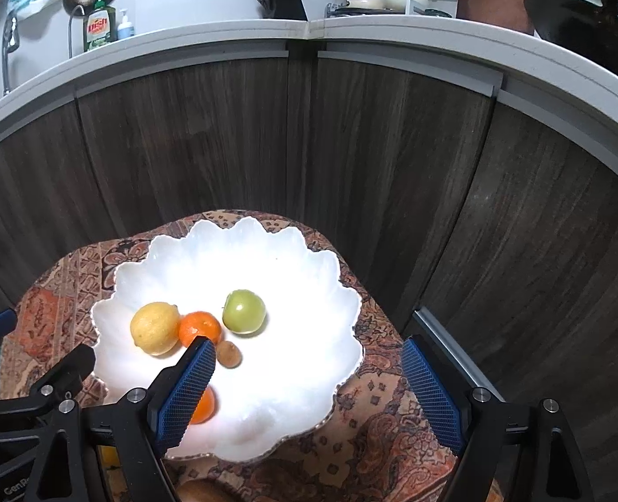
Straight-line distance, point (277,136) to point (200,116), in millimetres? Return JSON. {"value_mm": 169}
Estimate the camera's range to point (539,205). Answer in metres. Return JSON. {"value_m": 0.19}
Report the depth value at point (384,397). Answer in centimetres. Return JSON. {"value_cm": 24}
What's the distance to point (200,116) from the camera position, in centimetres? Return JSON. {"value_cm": 43}
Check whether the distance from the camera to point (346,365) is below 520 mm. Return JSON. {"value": true}
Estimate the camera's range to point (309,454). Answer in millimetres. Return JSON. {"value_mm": 199}
